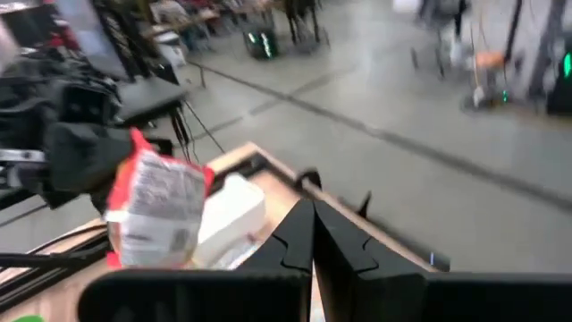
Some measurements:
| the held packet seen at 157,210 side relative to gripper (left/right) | left |
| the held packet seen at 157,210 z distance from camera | 23.8 cm |
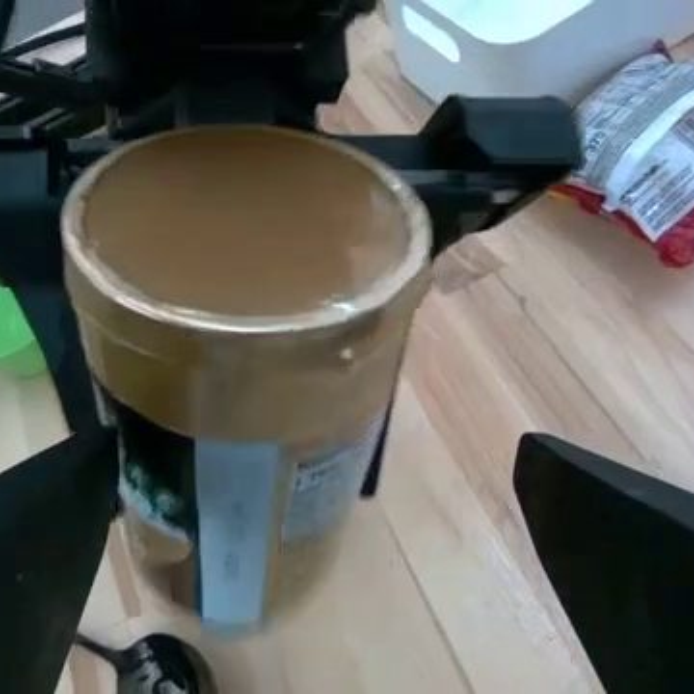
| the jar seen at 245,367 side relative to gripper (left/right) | left |
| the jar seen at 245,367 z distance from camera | 8.7 cm |
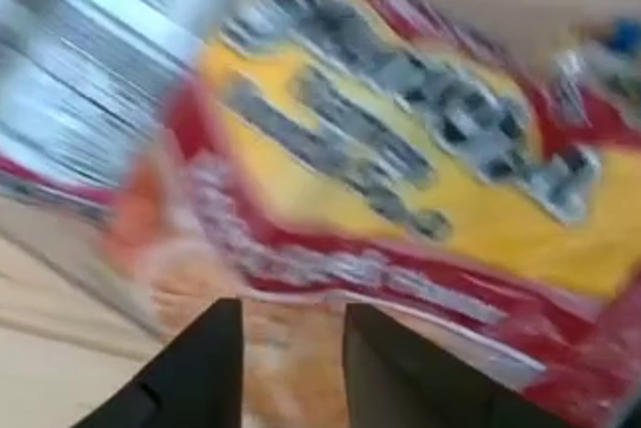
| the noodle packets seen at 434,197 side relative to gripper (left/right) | right |
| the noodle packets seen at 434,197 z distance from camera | 13.7 cm |
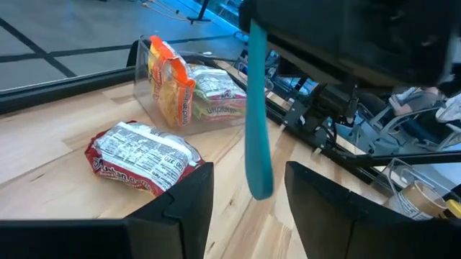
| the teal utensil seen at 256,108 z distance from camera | 10.1 cm |
